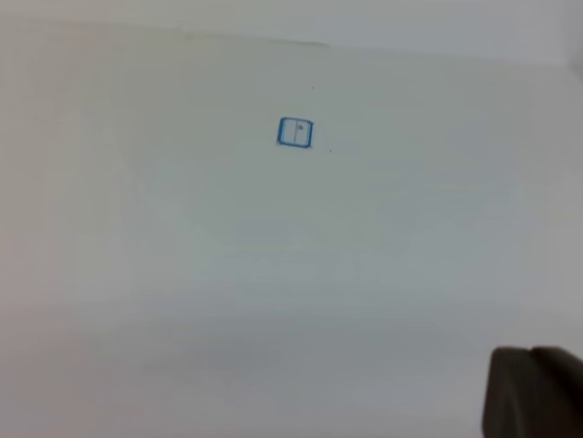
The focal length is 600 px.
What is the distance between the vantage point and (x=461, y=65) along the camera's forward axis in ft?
2.018

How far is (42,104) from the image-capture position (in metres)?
0.435

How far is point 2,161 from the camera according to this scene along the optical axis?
381 mm

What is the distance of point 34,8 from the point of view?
1.746 feet

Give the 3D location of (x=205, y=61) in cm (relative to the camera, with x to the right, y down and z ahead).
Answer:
(-7.5, -13.8, 52.7)

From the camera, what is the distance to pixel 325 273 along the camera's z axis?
35.6cm

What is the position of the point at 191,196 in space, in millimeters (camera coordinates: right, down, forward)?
(-65, -14, 387)

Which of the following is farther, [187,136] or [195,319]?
[187,136]

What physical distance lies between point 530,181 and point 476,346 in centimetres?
19.2

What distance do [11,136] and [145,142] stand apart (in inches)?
3.41

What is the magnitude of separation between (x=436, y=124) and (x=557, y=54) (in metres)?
0.220

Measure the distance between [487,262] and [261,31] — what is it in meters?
0.320

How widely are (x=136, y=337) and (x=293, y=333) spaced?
8.1 centimetres

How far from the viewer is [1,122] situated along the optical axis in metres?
0.411

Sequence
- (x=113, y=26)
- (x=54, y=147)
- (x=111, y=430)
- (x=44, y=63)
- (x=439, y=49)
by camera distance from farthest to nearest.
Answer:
(x=439, y=49)
(x=113, y=26)
(x=44, y=63)
(x=54, y=147)
(x=111, y=430)

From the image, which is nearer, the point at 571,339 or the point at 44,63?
the point at 571,339

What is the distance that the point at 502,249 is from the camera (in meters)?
0.405

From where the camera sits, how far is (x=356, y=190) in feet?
1.397

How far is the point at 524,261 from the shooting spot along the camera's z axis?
0.400 m

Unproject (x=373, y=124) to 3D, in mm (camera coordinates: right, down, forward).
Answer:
(68, -78, 498)

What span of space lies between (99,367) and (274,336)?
8.8 cm

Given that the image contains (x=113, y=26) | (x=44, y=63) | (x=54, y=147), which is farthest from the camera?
(x=113, y=26)

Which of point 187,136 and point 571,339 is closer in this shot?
point 571,339
